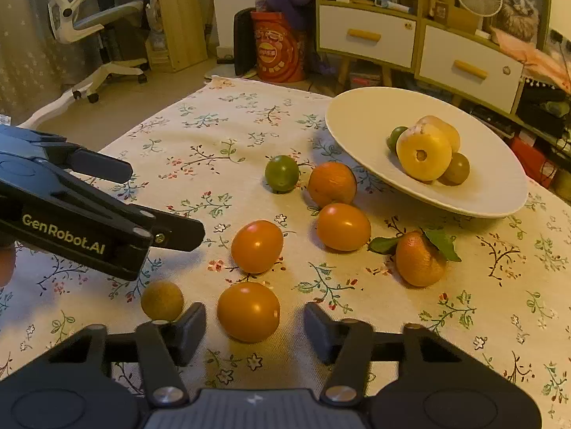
**From the camera's view, to reach the smooth orange fruit near x=249, y=311, which way must the white plate near x=359, y=107 travel horizontally?**
Left.

**Imagine someone sliding the white plate near x=359, y=107 over to the floral cloth near x=217, y=131. Right or left, in the image?**
Left.

**Is the smooth orange fruit near x=249, y=311 to the left or right of the small brown fruit near x=162, y=301 in the image?**
Right.

**Against the small brown fruit near x=162, y=301, is the floral cloth near x=217, y=131 nearer to or farther from the camera? Reply closer or farther.**
Farther.

